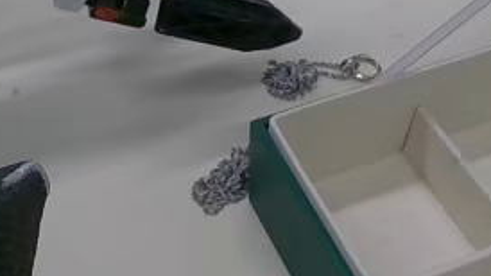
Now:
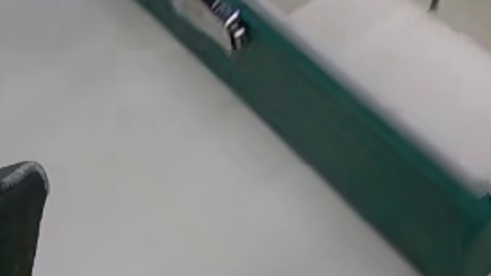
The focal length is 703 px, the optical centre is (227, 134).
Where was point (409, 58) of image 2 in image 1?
out of view
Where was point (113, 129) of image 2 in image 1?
out of view
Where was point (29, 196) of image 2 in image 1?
on the gripper
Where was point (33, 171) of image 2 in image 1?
on the gripper
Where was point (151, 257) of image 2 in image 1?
out of view
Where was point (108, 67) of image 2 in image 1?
out of view
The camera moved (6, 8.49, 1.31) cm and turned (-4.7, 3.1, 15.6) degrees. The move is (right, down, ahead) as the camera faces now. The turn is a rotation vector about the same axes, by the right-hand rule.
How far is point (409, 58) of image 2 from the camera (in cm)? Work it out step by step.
In image 1: out of view, so can't triangulate
Depth by eye ~ 26.4 cm
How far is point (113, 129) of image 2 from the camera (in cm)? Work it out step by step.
In image 1: out of view, so can't triangulate
Depth by eye ~ 26.8 cm
